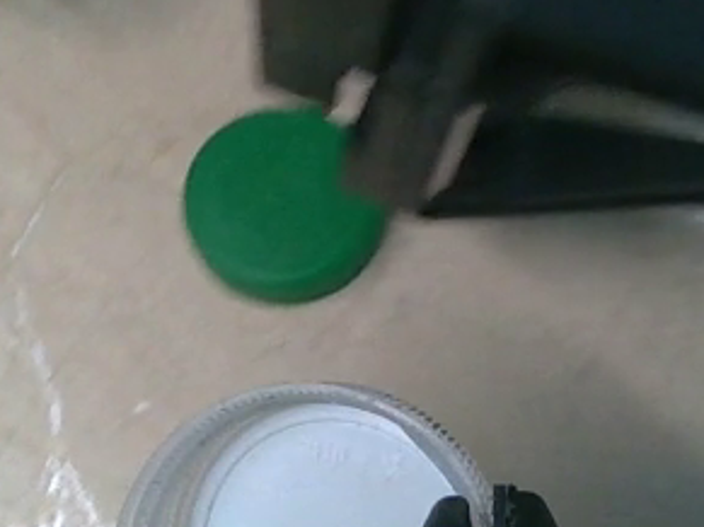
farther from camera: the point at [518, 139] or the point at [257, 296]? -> point at [257, 296]
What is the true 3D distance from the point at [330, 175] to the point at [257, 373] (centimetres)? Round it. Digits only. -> 4
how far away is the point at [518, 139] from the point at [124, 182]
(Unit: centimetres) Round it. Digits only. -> 9
